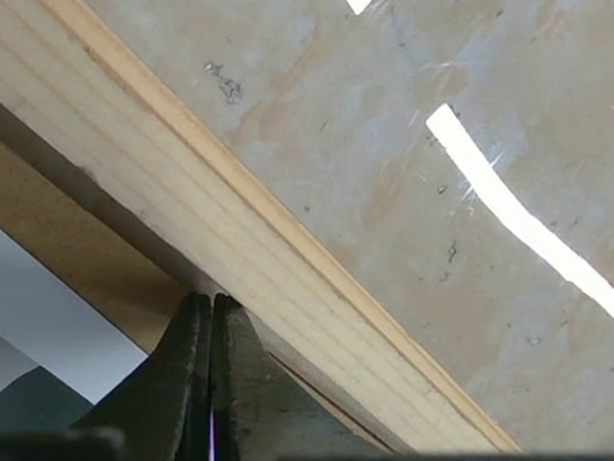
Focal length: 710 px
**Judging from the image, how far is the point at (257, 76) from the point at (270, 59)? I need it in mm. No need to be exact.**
approx 4 mm

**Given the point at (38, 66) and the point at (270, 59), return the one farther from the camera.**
the point at (270, 59)

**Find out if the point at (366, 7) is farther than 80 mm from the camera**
yes

